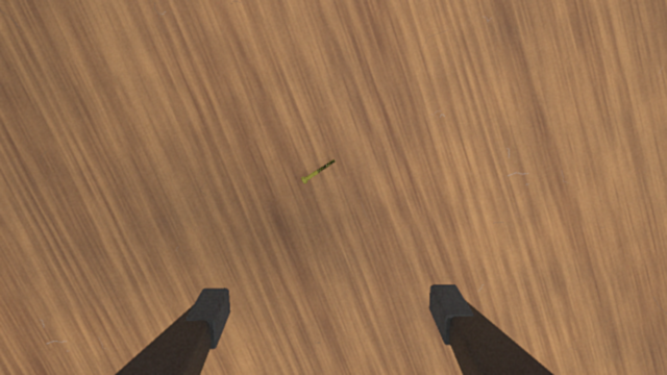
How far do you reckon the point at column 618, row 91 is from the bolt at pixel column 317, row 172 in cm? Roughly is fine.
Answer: 22 cm.
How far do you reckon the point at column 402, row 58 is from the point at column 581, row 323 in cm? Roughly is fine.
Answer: 25 cm.
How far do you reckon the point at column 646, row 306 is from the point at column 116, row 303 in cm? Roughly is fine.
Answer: 40 cm.
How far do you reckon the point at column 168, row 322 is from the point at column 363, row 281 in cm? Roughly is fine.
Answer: 15 cm.
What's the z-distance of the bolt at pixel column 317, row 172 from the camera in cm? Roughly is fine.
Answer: 33 cm.
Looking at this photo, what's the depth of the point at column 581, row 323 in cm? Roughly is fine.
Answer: 37 cm.
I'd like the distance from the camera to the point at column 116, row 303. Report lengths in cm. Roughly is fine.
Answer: 35 cm.
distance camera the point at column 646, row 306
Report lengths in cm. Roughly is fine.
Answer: 37 cm.
